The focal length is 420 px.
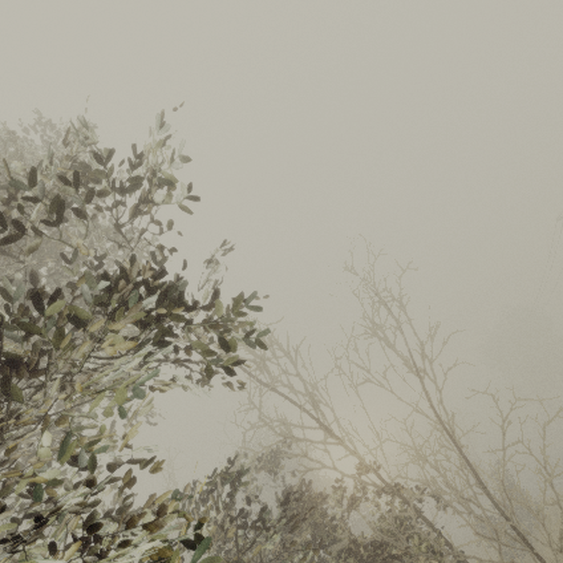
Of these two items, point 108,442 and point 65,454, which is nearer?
point 65,454

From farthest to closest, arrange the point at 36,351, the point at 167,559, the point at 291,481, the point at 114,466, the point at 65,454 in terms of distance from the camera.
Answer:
1. the point at 291,481
2. the point at 114,466
3. the point at 36,351
4. the point at 167,559
5. the point at 65,454

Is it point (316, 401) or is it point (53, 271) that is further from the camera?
point (316, 401)

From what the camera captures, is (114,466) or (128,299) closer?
(128,299)

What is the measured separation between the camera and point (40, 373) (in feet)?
10.4

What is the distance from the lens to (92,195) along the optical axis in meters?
3.34

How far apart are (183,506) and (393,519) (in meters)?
4.10

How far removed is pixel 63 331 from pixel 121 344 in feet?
1.47

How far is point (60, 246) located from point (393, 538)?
8396mm

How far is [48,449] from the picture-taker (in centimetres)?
273

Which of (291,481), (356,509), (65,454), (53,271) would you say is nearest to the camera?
(65,454)

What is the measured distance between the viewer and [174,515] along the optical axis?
281cm

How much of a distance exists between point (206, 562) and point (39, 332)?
169cm

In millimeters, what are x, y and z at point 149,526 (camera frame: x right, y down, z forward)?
(-674, 1269, 2431)

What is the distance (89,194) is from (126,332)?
647 centimetres

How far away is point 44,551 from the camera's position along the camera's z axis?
3326mm

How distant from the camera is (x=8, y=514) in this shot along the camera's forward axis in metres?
2.09

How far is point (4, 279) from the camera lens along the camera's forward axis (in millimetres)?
3560

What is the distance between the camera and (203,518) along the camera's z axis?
7.70 ft
